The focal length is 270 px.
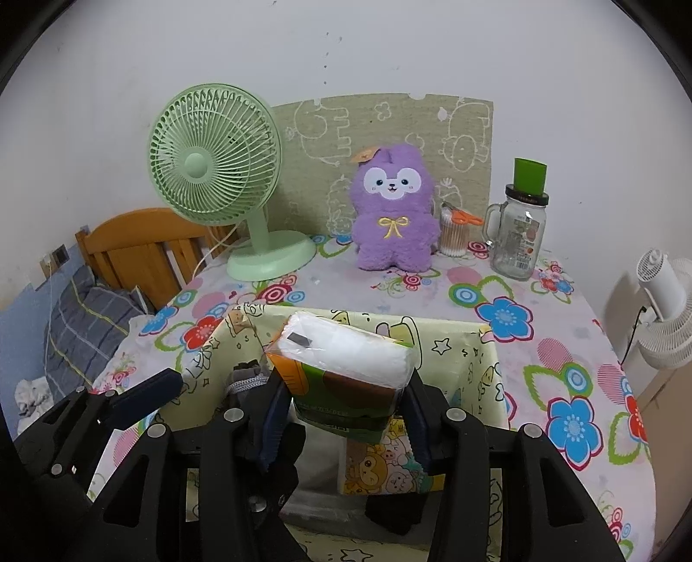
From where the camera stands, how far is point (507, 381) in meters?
0.227

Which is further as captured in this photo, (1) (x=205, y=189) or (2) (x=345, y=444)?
(1) (x=205, y=189)

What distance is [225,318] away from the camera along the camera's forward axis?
0.193 m

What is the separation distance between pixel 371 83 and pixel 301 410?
0.501 m

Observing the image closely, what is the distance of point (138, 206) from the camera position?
607 millimetres

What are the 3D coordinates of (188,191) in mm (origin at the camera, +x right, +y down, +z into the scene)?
(-215, -145, 304)

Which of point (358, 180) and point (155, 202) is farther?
point (155, 202)

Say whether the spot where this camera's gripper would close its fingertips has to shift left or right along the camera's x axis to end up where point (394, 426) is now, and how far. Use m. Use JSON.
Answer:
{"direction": "right", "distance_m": 0.029}

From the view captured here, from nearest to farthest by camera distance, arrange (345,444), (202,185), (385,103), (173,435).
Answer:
(173,435) → (345,444) → (202,185) → (385,103)

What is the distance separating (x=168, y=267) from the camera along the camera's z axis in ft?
2.339

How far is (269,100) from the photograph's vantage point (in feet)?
1.334

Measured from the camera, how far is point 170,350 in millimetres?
309

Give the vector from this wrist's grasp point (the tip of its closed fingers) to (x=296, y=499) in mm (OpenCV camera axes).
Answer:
(-31, 91, 1)

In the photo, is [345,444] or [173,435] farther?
[345,444]

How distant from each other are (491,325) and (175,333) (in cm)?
43.6

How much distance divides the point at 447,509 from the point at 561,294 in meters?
0.434

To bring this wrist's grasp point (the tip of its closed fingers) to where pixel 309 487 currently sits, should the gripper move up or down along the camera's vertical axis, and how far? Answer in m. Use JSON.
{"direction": "down", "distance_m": 0.086}

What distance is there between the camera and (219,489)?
1.83 inches

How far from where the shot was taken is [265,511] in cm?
6.4

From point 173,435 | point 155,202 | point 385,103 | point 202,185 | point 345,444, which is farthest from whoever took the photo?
point 155,202

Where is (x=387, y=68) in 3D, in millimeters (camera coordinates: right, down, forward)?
(77, -400, 336)

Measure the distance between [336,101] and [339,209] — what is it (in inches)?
8.80

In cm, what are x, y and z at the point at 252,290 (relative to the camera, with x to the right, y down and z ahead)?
(-14.5, -1.0, 41.1)

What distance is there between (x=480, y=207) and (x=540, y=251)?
0.529 feet

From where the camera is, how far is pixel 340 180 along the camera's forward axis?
487mm

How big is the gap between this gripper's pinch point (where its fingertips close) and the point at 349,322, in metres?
0.060

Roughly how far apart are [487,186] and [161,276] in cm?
92.8
